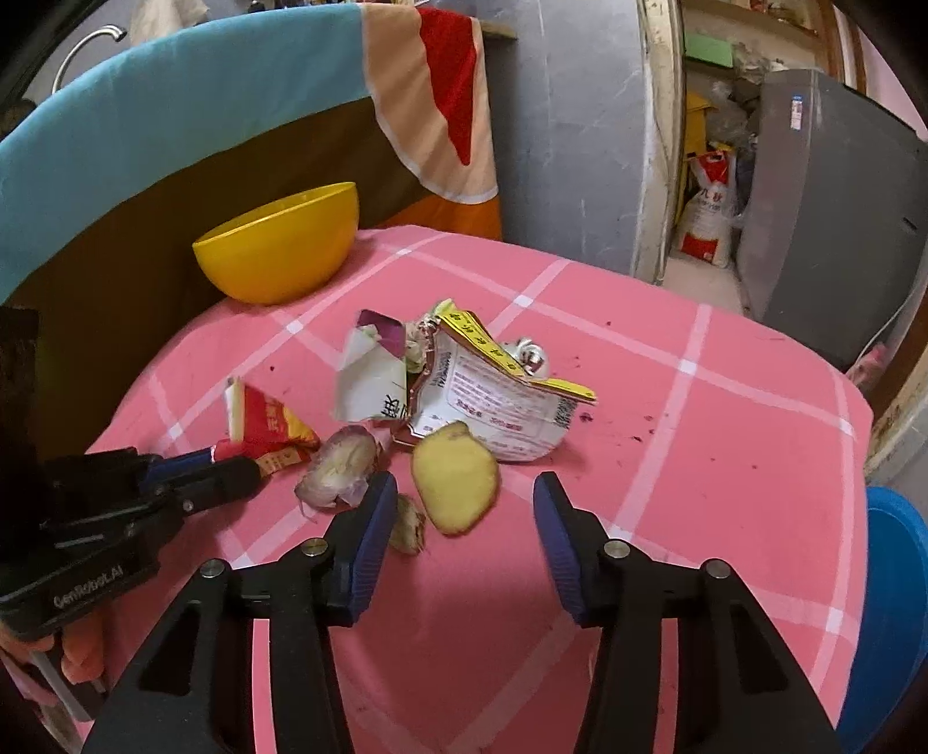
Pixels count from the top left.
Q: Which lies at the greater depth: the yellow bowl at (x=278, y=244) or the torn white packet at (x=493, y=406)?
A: The farther one is the yellow bowl.
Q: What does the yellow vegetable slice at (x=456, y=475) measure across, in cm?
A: Somewhere near 3.2 centimetres.
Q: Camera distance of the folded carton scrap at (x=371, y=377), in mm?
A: Roughly 127 millimetres.
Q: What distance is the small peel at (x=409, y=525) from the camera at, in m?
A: It's roughly 0.121 metres from the lens.
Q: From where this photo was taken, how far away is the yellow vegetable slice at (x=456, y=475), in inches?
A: Estimated at 5.0 inches.
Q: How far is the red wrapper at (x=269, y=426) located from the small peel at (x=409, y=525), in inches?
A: Around 2.7 inches.
